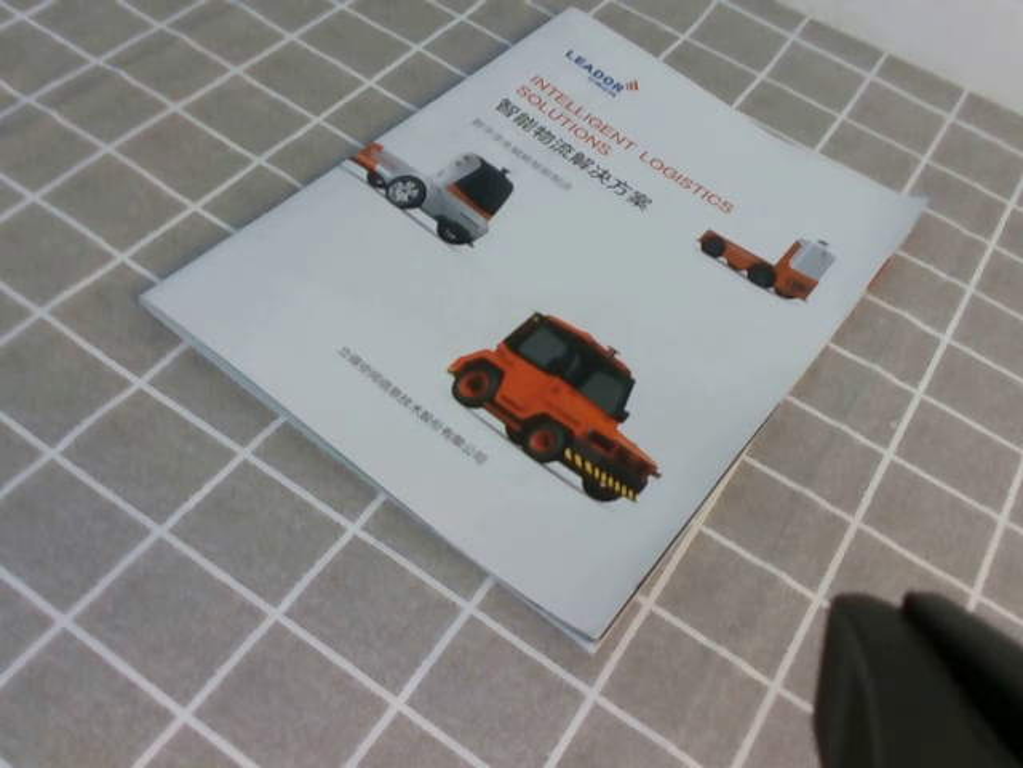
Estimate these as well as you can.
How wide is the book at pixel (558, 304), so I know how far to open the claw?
The book at pixel (558, 304): about 21.6cm.
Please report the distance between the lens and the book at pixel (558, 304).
Somewhere near 41.4cm.
